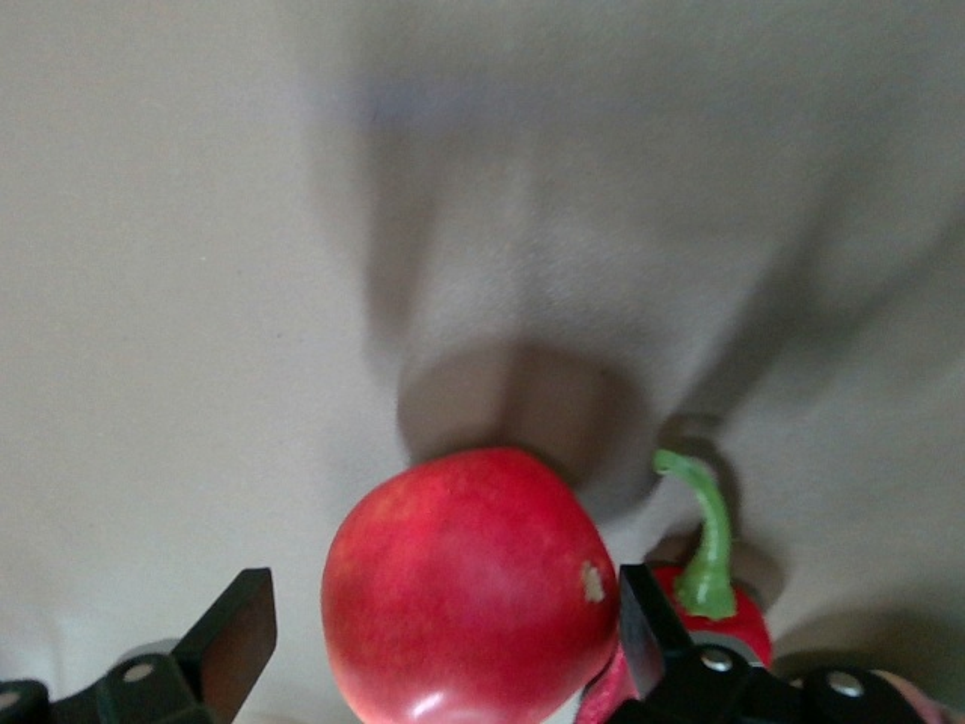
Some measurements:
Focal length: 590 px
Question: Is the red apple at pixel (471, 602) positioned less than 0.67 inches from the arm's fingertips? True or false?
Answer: False

